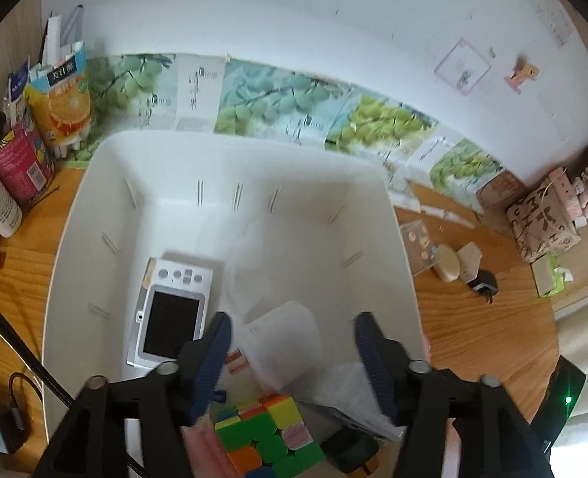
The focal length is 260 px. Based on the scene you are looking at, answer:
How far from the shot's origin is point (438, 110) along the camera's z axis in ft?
0.979

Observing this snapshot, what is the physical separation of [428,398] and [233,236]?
21.7cm

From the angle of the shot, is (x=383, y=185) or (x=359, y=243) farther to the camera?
(x=359, y=243)

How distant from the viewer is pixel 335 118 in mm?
325

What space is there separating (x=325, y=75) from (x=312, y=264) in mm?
225

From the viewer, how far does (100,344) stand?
148 millimetres

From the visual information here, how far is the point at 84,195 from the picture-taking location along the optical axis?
13.4 centimetres

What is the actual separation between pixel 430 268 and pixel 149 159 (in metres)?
0.345

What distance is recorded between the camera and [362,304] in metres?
0.228

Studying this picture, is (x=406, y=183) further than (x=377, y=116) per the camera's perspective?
Yes

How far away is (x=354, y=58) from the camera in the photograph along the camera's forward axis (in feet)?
0.804

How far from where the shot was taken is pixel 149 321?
16.1 centimetres

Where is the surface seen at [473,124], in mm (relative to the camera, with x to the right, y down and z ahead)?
(286, -187, 308)

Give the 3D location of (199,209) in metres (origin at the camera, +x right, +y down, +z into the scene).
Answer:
(-0.094, -0.031, 0.245)

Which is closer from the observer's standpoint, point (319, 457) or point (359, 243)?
point (319, 457)

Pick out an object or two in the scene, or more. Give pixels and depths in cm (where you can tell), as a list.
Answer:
- clear case (349, 395)
- patterned bag (544, 216)
- colour cube (267, 439): 12.3 cm
- white bin (93, 206): 14.8 cm
- white charger block (280, 342)

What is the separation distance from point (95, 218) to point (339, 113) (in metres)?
0.307

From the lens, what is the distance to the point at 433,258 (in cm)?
28.0
